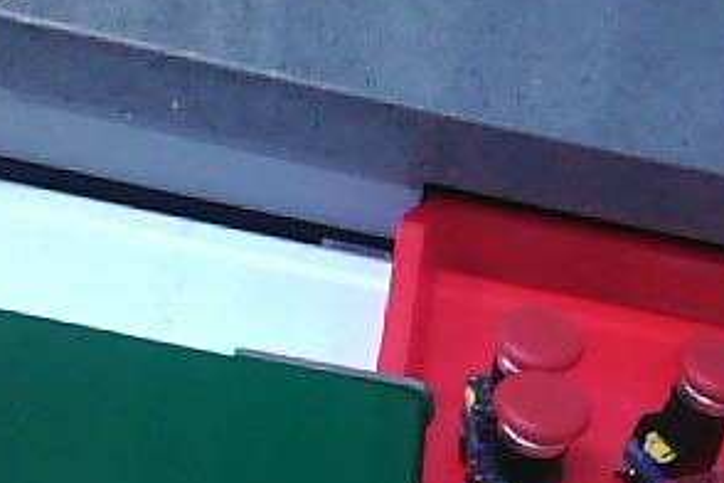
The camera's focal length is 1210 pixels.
Query: If something struck the red-capped button at (538, 341) on its right as seen in the photo, would the red-capped button at (538, 341) move toward the edge or the middle of the frame? Return JSON.
Result: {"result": "the middle"}
Query: A crop window starts centred on the image; to bring it closer to the red-capped button at (538, 341), should it slide right or left? Return JSON.
Result: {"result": "right"}
